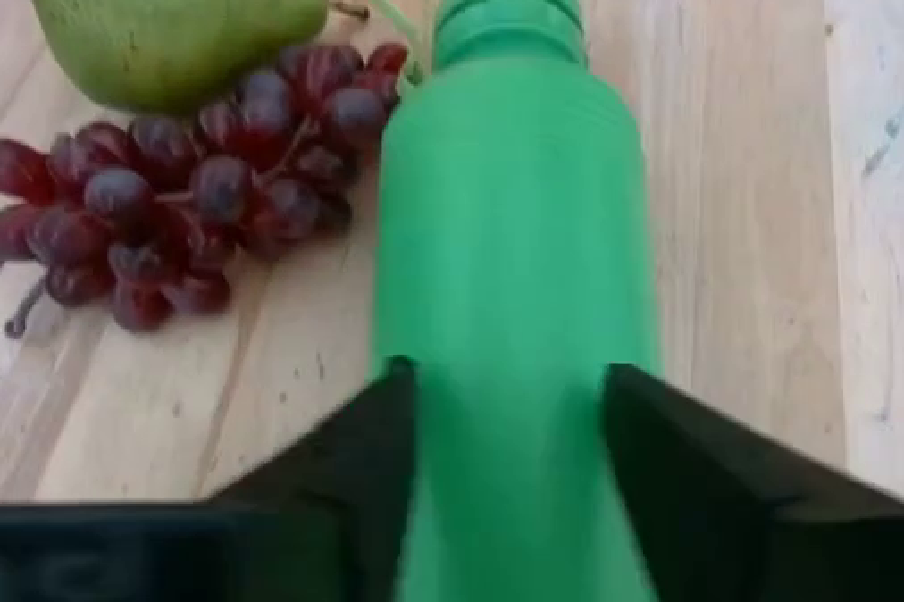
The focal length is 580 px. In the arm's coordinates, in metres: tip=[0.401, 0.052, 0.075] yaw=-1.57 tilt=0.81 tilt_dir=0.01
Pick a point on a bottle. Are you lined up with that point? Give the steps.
Bottle: at (515, 283)
Where the gripper would land if it went straight down: (509, 380)
Offset right in the image ≈ 0.001 m
Offset up in the image ≈ 0.016 m
Image right, in the arm's axes = (cos(yaw), sin(yaw)) = (cos(-1.57), sin(-1.57)) = (0.001, -1.000)
Image up, in the arm's axes = (-sin(yaw), cos(yaw)) = (1.000, 0.001)
Move = offset right * image right + offset up * image up = 0.001 * (0.001, -1.000) + 0.016 * (1.000, 0.001) = (0.016, -0.001) m
Goal = tip + move = (0.401, 0.052) + (0.016, -0.001) = (0.417, 0.051) m
Length of the move = sqrt(0.016^2 + (-0.001)^2) = 0.016 m
Lined up (within 0.02 m)? 0.016 < 0.02, so yes
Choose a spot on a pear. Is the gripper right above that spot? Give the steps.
Pear: at (163, 25)
Where the gripper would land if it went straight down: (509, 380)
Offset right in the image ≈ -0.098 m
Offset up in the image ≈ 0.111 m
Image right, in the arm's axes = (cos(yaw), sin(yaw)) = (cos(-1.57), sin(-1.57)) = (0.001, -1.000)
Image up, in the arm's axes = (-sin(yaw), cos(yaw)) = (1.000, 0.001)
Move = offset right * image right + offset up * image up = -0.098 * (0.001, -1.000) + 0.111 * (1.000, 0.001) = (0.111, 0.098) m
Goal = tip + move = (0.401, 0.052) + (0.111, 0.098) = (0.512, 0.150) m
Length of the move = sqrt(0.111^2 + 0.098^2) = 0.148 m
Lined up (within 0.02 m)? 0.148 >= 0.02, so no
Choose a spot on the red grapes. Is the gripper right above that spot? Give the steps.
Red grapes: at (163, 202)
Where the gripper would land if it went straight down: (509, 380)
Offset right in the image ≈ -0.096 m
Offset up in the image ≈ 0.062 m
Image right, in the arm's axes = (cos(yaw), sin(yaw)) = (cos(-1.57), sin(-1.57)) = (0.001, -1.000)
Image up, in the arm's axes = (-sin(yaw), cos(yaw)) = (1.000, 0.001)
Move = offset right * image right + offset up * image up = -0.096 * (0.001, -1.000) + 0.062 * (1.000, 0.001) = (0.062, 0.096) m
Goal = tip + move = (0.401, 0.052) + (0.062, 0.096) = (0.463, 0.148) m
Length of the move = sqrt(0.062^2 + 0.096^2) = 0.114 m
Lined up (within 0.02 m)? 0.114 >= 0.02, so no
